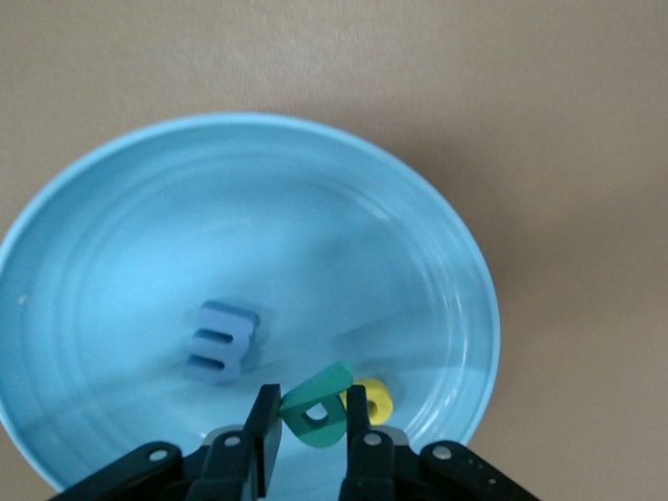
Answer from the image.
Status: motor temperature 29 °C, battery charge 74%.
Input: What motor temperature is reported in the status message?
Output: 29 °C
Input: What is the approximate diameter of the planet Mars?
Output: About 6,800 kilometres
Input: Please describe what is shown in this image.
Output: A black gripper holds a green piece shaped like a letter above a round blue plate on a tan surface, with a blue letter-like piece and a small yellow piece also visible.
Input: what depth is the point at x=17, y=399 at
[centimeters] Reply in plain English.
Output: Approximately 15 cm.
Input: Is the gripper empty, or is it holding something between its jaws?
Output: Holding something
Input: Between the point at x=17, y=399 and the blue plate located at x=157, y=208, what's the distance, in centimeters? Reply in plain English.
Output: Straight line: 9 cm.
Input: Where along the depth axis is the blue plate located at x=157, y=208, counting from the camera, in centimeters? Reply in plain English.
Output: I'd say 15 cm.
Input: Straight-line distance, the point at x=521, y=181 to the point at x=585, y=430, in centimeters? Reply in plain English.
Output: Just about 15 cm.
